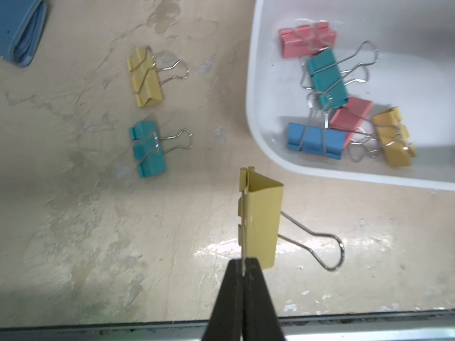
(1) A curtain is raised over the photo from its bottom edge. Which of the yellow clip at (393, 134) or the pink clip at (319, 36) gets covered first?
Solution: the yellow clip
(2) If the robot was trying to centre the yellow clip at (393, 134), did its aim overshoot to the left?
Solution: yes
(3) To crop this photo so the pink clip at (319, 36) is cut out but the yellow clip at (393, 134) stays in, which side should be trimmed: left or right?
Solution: left
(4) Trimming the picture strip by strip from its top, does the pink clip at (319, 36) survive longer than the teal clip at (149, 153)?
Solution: no
